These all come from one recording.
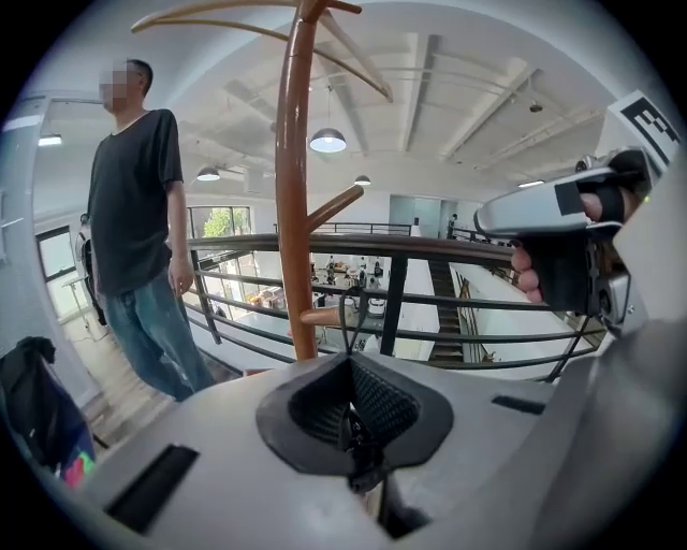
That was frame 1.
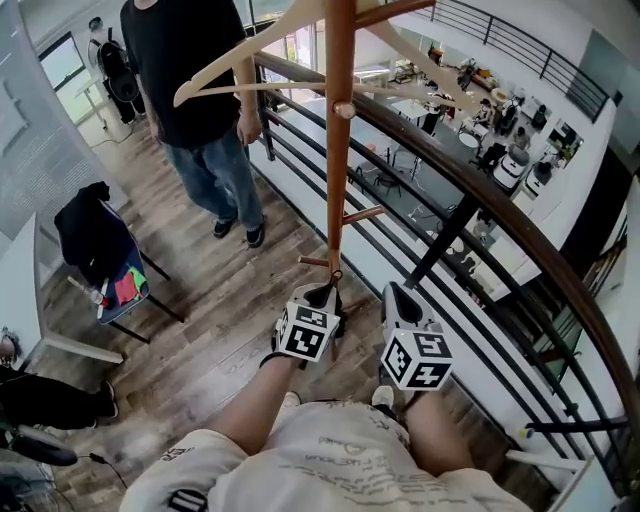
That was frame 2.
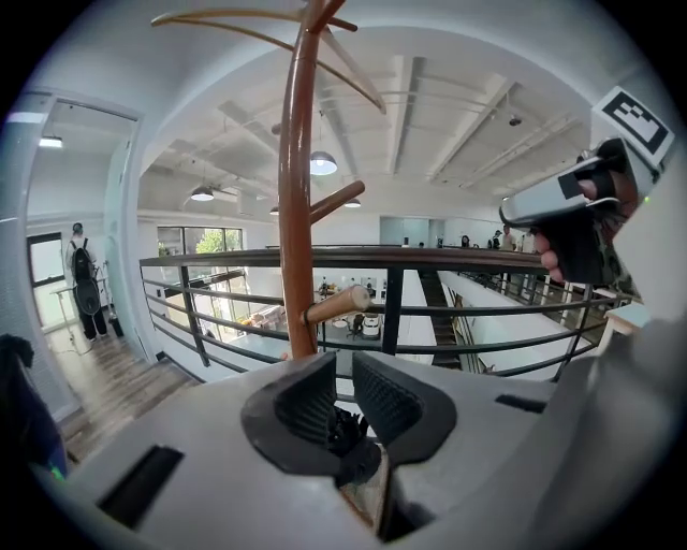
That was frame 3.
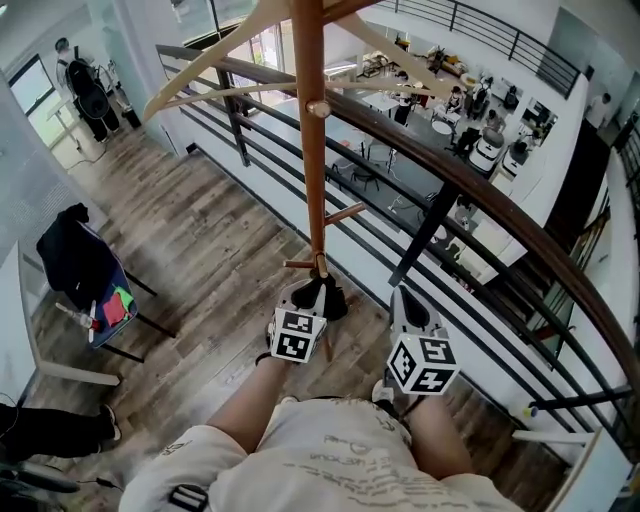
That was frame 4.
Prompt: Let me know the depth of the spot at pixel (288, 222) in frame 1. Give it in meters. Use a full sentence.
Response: The spot at pixel (288, 222) in frame 1 sits 0.15 meters from the camera.

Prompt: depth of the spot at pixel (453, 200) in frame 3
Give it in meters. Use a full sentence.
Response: The distance between the lens and the spot at pixel (453, 200) in frame 3 is 4.61 meters.

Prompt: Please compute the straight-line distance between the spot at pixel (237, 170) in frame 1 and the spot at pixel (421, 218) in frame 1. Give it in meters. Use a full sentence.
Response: The real-world distance between the spot at pixel (237, 170) in frame 1 and the spot at pixel (421, 218) in frame 1 is approximately 5.75 meters.

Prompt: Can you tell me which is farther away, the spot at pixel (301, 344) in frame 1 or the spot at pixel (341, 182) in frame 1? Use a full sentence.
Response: In terms of distance to the camera, between the spot at pixel (301, 344) in frame 1 and the spot at pixel (341, 182) in frame 1 the larger belongs to the spot at pixel (341, 182) in frame 1.

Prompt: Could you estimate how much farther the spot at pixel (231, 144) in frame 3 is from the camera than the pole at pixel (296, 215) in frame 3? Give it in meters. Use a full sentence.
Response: Along the optical axis, the spot at pixel (231, 144) in frame 3 is offset behind the pole at pixel (296, 215) in frame 3 by 2.21 meters.

